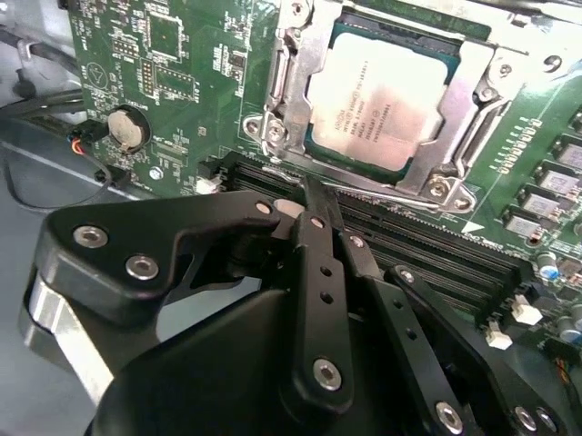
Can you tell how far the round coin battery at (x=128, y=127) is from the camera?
180 mm.

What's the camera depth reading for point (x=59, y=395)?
128 mm.

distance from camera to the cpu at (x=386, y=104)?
128 mm.

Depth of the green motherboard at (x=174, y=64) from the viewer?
158 mm.

